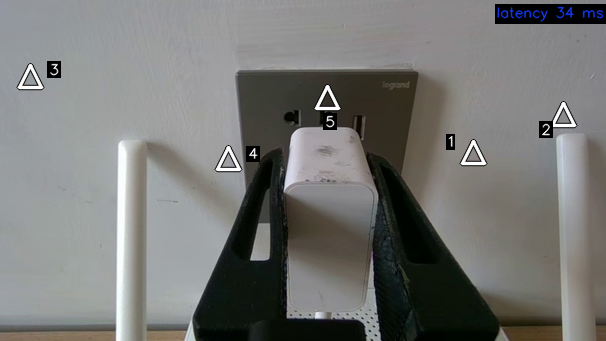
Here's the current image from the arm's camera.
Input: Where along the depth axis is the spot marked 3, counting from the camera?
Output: 164 millimeters
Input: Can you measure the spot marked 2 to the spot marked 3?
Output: 269 millimeters
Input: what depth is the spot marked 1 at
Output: 181 millimeters
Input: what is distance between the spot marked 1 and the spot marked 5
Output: 87 millimeters
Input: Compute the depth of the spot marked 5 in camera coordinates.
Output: 159 millimeters
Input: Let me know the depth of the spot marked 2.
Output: 172 millimeters
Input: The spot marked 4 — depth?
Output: 179 millimeters
